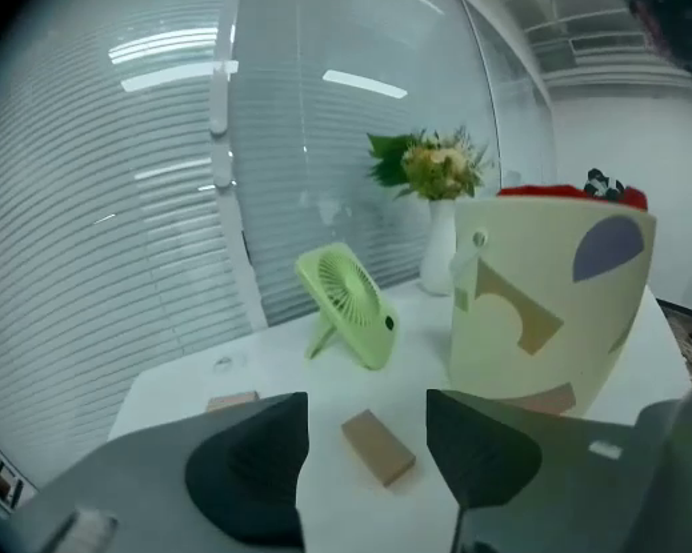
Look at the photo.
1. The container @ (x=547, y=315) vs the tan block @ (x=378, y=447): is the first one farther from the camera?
No.
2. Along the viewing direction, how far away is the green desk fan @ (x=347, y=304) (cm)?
Measured from the camera, the green desk fan @ (x=347, y=304) is 23.4 cm away.
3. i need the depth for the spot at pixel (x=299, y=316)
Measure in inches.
The spot at pixel (x=299, y=316) lies at roughly 17.1 in from the camera.
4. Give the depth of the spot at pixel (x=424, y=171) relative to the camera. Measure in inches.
The z-distance from the camera to the spot at pixel (x=424, y=171) is 12.2 in.
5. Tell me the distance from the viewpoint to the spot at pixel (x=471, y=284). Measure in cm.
The spot at pixel (x=471, y=284) has a depth from the camera of 13.6 cm.
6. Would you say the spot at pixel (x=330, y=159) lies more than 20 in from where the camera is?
No.
